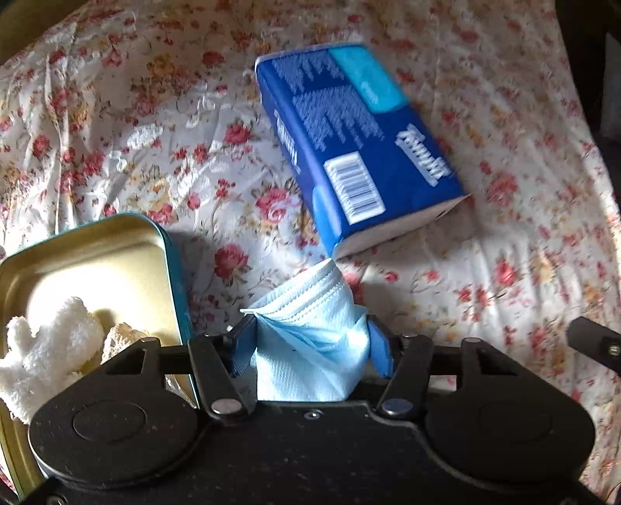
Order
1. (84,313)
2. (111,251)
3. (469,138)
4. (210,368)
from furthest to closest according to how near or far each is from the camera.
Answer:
(469,138)
(111,251)
(84,313)
(210,368)

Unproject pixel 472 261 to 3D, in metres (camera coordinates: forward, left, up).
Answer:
(0.207, -0.127, -0.006)

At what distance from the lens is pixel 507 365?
7.2cm

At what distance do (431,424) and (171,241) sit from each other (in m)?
0.183

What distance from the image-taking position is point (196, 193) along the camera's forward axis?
0.205m

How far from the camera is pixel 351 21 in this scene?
298 mm

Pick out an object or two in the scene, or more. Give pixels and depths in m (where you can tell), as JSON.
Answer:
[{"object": "folded light-blue paper tissue", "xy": [307, 334], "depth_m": 0.142}, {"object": "white fluffy terry cloth", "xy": [51, 350]}, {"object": "floral bedspread", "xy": [128, 128], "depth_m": 0.215}, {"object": "dark blue rectangular tissue pack", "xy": [357, 144], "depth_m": 0.160}]

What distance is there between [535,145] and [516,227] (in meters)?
0.159

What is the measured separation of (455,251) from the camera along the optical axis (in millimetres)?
209

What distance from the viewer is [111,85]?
0.186m

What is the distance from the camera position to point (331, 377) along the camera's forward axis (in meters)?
0.133

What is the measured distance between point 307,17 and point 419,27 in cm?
18.4

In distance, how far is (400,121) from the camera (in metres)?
0.168

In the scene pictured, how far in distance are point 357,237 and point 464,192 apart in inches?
3.04

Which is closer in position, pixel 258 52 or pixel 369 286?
pixel 369 286

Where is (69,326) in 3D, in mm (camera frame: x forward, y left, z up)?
(140, 166, -49)

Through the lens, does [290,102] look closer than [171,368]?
No

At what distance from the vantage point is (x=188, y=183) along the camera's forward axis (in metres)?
0.207
